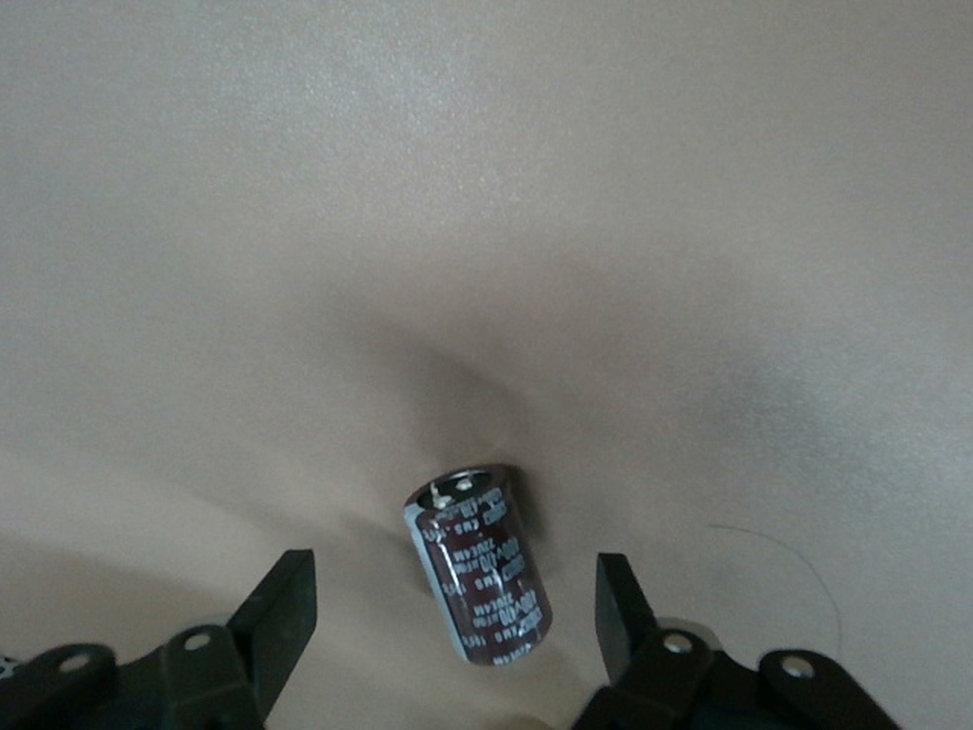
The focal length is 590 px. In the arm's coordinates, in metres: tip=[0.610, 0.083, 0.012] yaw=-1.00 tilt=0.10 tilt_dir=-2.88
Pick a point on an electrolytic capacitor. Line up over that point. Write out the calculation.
Electrolytic capacitor: at (479, 566)
Where the gripper would land: (454, 594)
Offset right in the image ≈ 0.007 m
Offset up in the image ≈ 0.013 m
Image right, in the arm's axes = (cos(yaw), sin(yaw)) = (cos(-1.00), sin(-1.00)) = (0.540, -0.841)
Image up, in the arm's axes = (-sin(yaw), cos(yaw)) = (0.841, 0.540)
Move = offset right × image right + offset up × image up = 0.007 × (0.540, -0.841) + 0.013 × (0.841, 0.540) = (0.015, 0.001) m
Target = tip + move = (0.610, 0.083) + (0.015, 0.001) = (0.625, 0.084) m
Distance to move = √(0.015² + 0.001²) = 0.015 m
Lined up before the move (within 0.02 m)? 0.015 < 0.02, so yes
